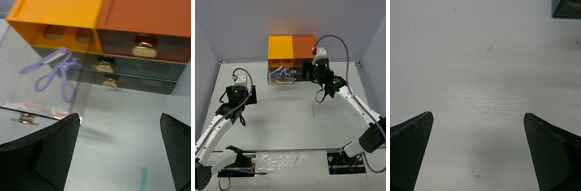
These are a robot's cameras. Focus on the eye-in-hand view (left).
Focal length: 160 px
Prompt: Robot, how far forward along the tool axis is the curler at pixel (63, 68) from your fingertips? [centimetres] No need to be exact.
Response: about 14 centimetres

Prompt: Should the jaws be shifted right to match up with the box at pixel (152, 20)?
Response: yes

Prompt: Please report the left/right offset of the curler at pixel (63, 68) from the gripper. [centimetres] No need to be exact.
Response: left 10 centimetres

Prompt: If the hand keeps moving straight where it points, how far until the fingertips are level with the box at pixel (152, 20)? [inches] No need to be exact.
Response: about 6 inches

